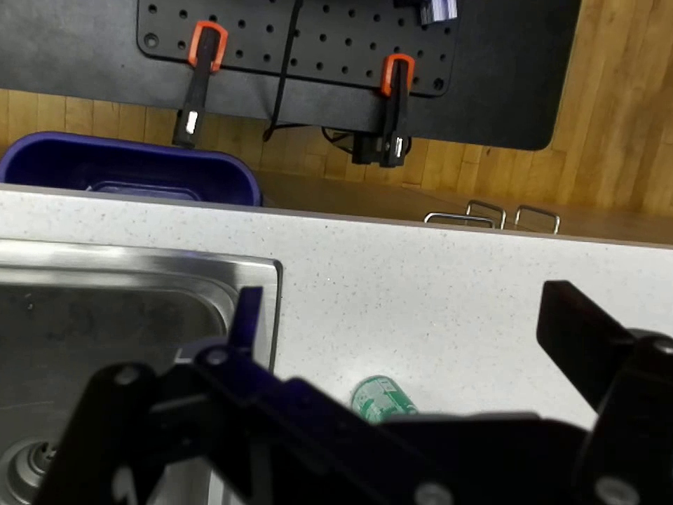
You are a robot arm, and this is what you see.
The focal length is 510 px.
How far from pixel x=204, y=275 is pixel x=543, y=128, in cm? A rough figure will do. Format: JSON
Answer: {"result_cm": 40}
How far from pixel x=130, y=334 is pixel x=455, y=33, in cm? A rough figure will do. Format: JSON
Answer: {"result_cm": 48}
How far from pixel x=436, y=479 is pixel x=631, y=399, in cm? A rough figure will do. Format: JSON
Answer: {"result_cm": 4}
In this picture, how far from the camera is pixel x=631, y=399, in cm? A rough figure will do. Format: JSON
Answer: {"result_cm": 9}
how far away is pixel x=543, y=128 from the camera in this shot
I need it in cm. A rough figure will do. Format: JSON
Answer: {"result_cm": 58}
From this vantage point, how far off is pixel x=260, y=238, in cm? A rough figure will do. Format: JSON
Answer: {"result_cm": 47}
